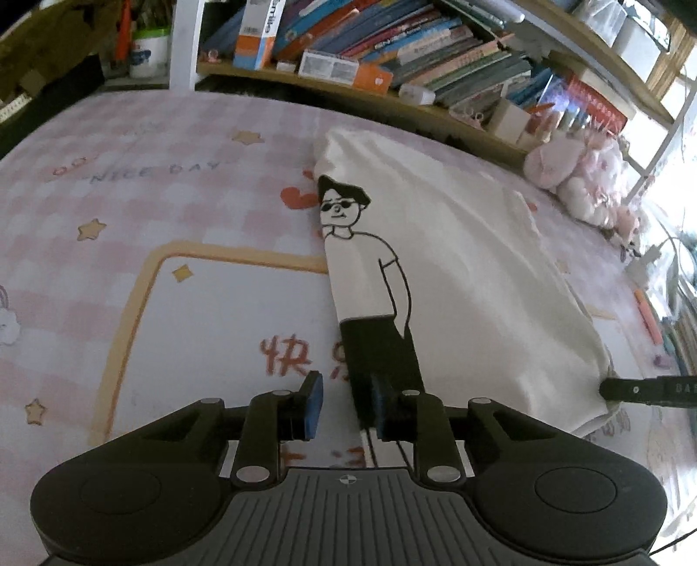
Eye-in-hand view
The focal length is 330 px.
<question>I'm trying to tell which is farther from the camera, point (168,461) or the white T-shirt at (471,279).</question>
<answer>The white T-shirt at (471,279)</answer>
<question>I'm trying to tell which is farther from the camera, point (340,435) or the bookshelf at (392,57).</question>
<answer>The bookshelf at (392,57)</answer>
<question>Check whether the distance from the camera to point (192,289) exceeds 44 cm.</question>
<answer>Nope</answer>
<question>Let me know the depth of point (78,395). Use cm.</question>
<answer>12.1 cm</answer>
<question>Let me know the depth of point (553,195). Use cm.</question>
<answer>50.2 cm</answer>
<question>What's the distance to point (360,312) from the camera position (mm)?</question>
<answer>196 mm</answer>
